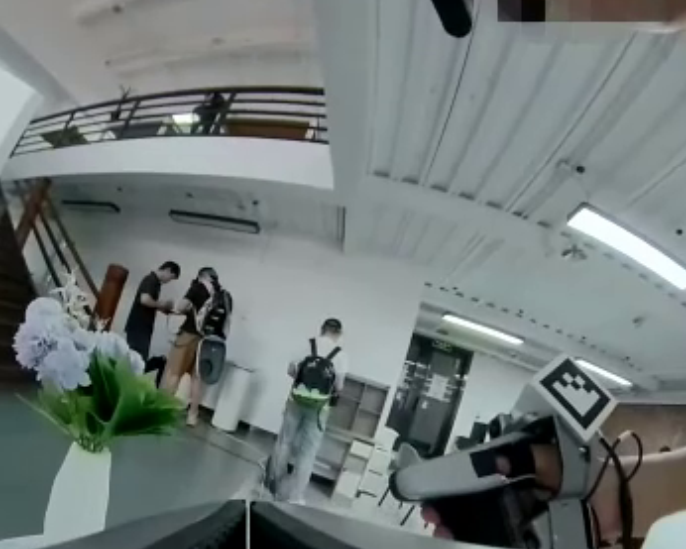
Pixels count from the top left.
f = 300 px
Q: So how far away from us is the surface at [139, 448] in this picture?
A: 4.7 feet
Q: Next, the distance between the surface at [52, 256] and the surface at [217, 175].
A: 7.7 feet
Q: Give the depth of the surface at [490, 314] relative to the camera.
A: 14.9 feet
